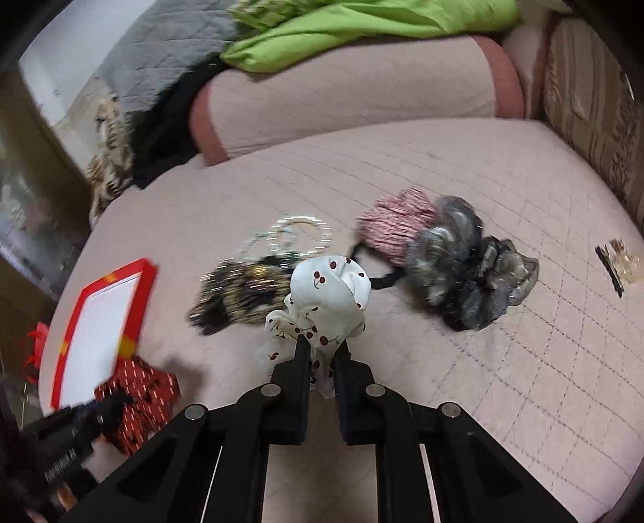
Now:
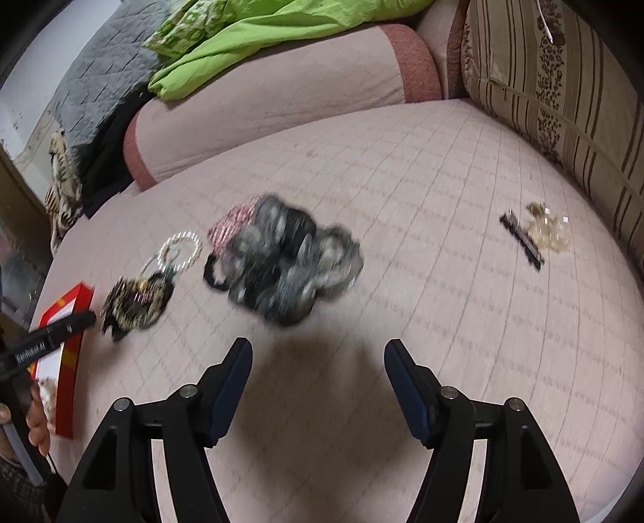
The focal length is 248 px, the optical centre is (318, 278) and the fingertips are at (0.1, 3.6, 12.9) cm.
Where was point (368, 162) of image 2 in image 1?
[494, 176]
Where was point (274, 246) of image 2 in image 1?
[469, 252]
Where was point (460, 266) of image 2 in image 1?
[577, 287]
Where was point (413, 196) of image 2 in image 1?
[538, 218]
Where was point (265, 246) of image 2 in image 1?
[462, 251]
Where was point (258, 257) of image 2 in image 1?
[457, 262]
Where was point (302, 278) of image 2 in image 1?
[506, 288]
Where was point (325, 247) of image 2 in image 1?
[515, 259]
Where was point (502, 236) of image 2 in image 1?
[598, 265]
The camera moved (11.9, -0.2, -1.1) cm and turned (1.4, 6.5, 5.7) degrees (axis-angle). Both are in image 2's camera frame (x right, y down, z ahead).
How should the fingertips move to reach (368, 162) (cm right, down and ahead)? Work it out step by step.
Same point in image 1: (494, 176)
Lens distortion: too large to triangulate
Depth: about 27.8 cm
Right of the camera: about 6.2 cm
Down from the camera: about -14.3 cm
From the fingertips = (right, down, depth) - fingertips = (6.2, -14.3, 27.8) - (0.1, 3.6, 12.9) = (6.1, -17.9, 14.9) cm
Would the fingertips close on that exact spot? no
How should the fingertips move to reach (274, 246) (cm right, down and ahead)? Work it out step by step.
Same point in image 1: (469, 252)
Lens distortion: too large to triangulate
Depth: about 17.6 cm
Right of the camera = (x - centre x) * depth / focal length = (274 - 318) * 17.6 / 248 = -3.1 cm
Down from the camera = (y - centre y) * depth / focal length = (246 - 278) * 17.6 / 248 = -2.3 cm
From the fingertips = (right, down, depth) - fingertips = (-3.1, -2.3, 17.6) - (0.1, 3.6, 12.9) = (-3.2, -5.9, 4.7) cm
Would the fingertips close on that exact spot? no
